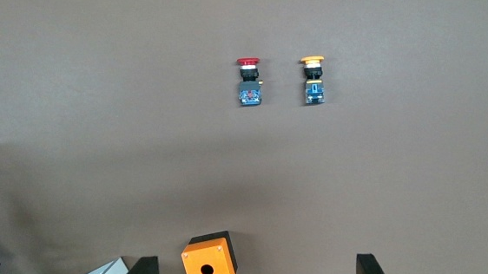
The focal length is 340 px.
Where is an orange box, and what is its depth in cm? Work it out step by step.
Pixel: (208, 263)
Edges: (185, 269), (234, 258)
Span in the image = √((234 − 185)² + (269 − 258)²) = 50 px
True span ≈ 8.4 cm
Distance = focal length × true span / span in the image = 340 × 8.4 / 50 = 57.1 cm
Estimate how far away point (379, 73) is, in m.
0.571
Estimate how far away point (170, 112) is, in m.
0.590
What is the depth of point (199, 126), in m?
0.592
